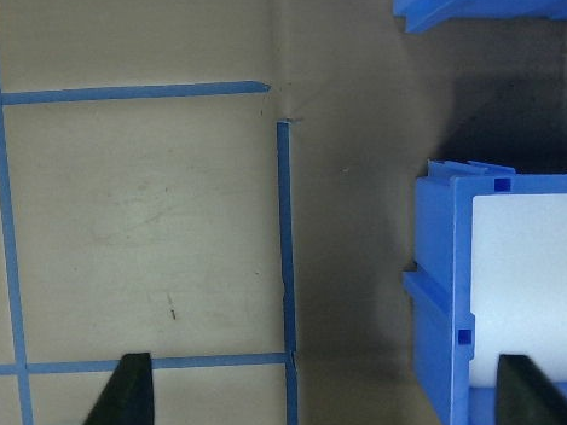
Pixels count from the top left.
For this image, determine the depth of point (392, 214). Give it in cm. Depth: 47.9 cm.
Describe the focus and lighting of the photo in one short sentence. The surface is fairly clear under uneven light, with shadow towards the upper right and blurry gripper tips at the bottom.
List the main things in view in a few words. Blue tape lines, blue plastic bins, a white panel, dark gripper tips
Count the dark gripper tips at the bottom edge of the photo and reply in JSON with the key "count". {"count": 2}
Tell me how far into the scene the point at (444, 320) sits, measured from the camera. Give it in cm. That's 38.6 cm.
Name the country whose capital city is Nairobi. Kenya
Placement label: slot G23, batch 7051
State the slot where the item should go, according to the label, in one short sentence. The item should go in slot G23.
